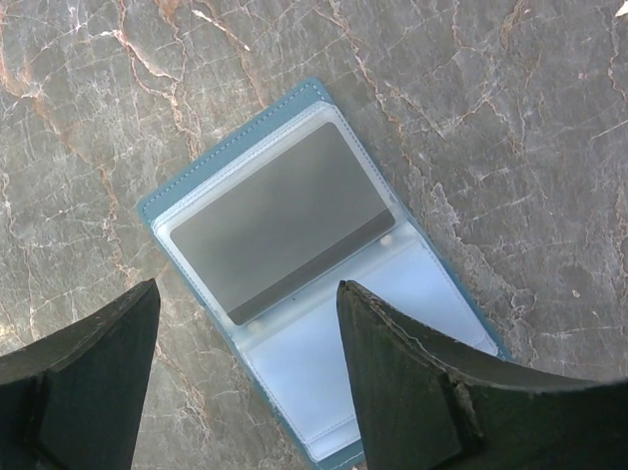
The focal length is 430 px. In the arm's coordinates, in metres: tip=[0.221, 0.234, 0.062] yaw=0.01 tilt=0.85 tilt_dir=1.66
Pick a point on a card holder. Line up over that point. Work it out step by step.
Card holder: at (279, 220)
Going straight down, the gripper lands at: (256, 275)
Offset right in the picture ≈ 0.009 m
Offset up in the picture ≈ 0.025 m
Picture right, in the arm's axes = (cos(yaw), sin(yaw)) = (cos(0.01), sin(0.01)) = (1.000, 0.010)
Picture up, in the arm's axes = (-sin(yaw), cos(yaw)) = (-0.010, 1.000)
Move = offset right × picture right + offset up × picture up = 0.009 × (1.000, 0.010) + 0.025 × (-0.010, 1.000) = (0.009, 0.025) m
Goal = tip + move = (0.221, 0.234) + (0.009, 0.025) = (0.230, 0.259) m
Length of the move = √(0.009² + 0.025²) = 0.027 m
Lined up already (within 0.02 m)? 0.027 ≥ 0.02, so no
